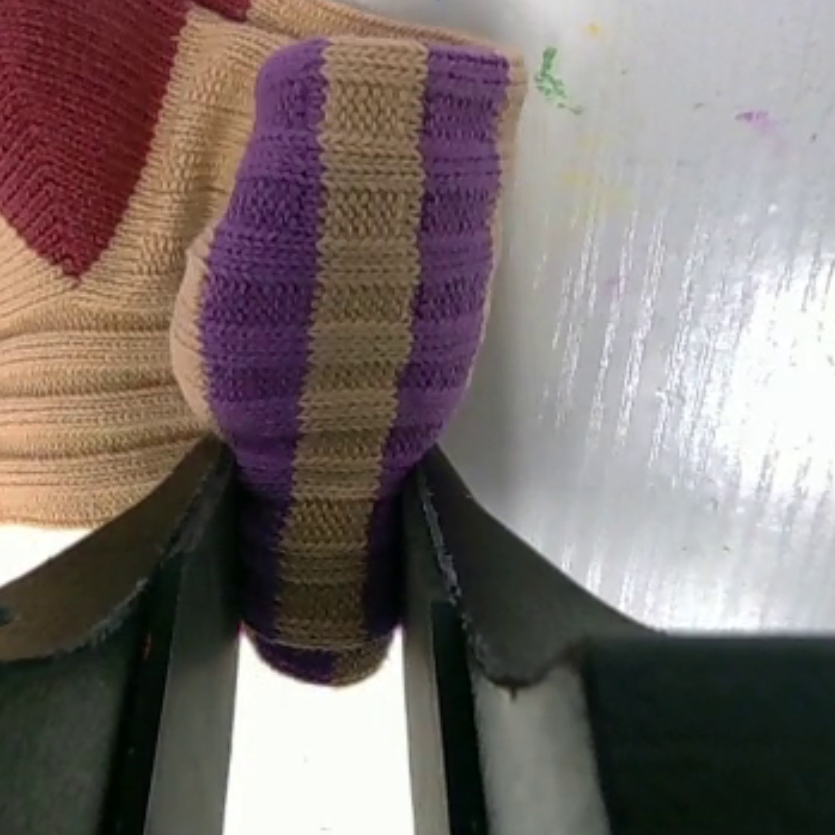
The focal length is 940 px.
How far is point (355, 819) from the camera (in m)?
0.179
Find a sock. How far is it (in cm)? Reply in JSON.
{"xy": [331, 309], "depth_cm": 11.2}
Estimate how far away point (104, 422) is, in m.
0.151
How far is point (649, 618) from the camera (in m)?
0.157
